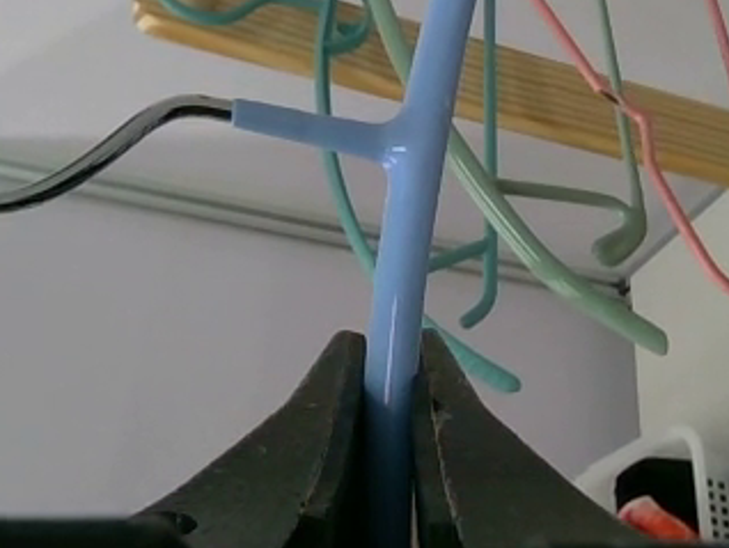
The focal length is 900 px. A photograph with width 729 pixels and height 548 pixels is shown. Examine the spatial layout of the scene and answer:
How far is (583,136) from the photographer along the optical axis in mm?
488

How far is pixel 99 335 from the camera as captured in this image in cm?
102.7

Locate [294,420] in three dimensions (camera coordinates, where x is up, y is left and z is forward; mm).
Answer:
(-16, 8, 103)

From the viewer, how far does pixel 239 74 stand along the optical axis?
35.62 inches

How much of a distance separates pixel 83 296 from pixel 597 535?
40.37 inches

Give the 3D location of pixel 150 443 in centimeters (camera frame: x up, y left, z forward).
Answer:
(-18.1, 23.0, 99.3)

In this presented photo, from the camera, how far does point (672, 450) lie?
780 millimetres

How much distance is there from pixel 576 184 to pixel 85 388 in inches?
23.25

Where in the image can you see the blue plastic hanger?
[445,49]

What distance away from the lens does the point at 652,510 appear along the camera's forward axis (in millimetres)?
703

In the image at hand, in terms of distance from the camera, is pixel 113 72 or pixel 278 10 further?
pixel 113 72

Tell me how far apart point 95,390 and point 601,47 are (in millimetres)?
641

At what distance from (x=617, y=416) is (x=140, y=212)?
2.116ft

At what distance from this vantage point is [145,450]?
98.8 centimetres

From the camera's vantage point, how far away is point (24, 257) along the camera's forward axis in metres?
1.043

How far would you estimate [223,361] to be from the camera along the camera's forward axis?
1.049 meters

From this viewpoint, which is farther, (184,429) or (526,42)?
(184,429)

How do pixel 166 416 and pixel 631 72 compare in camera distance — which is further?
pixel 166 416
